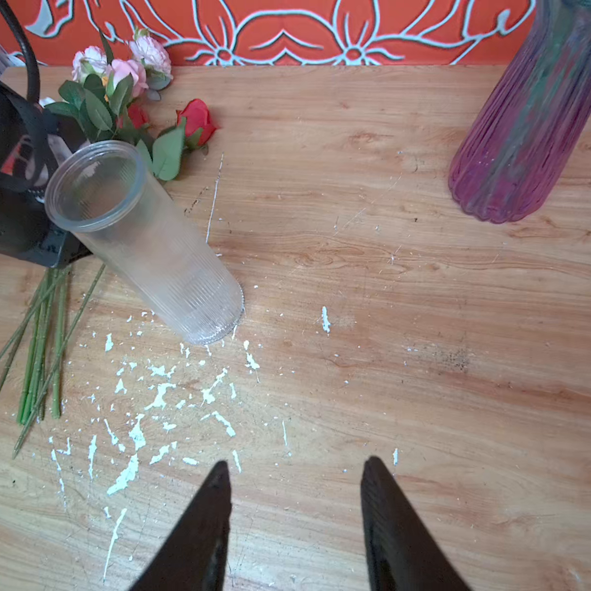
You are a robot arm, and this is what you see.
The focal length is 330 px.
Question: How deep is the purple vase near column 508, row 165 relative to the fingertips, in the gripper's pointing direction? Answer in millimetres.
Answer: about 276 millimetres

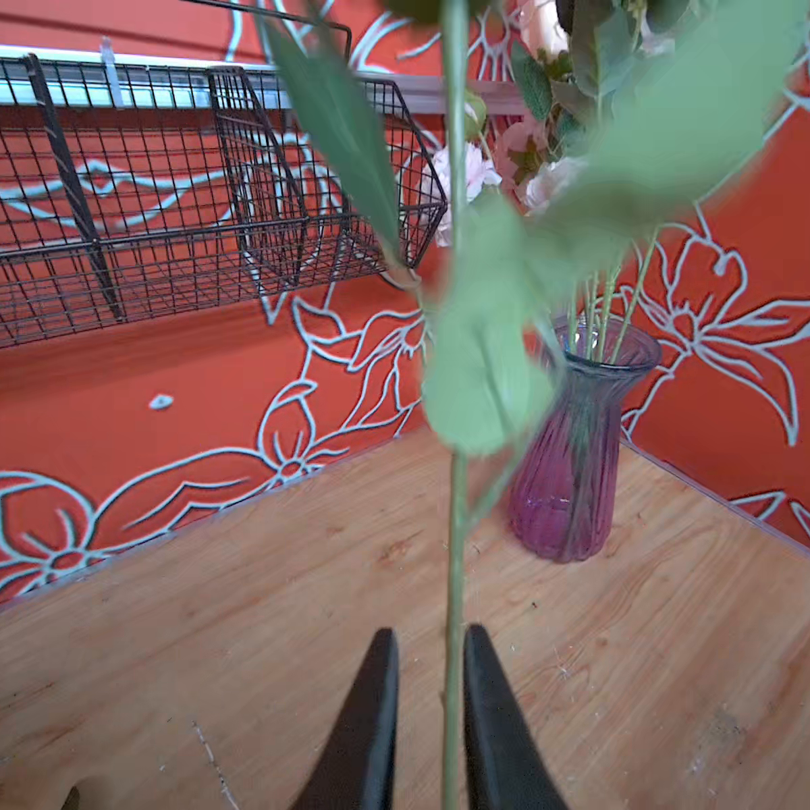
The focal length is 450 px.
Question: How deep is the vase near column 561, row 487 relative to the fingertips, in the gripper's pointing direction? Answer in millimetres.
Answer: about 288 millimetres

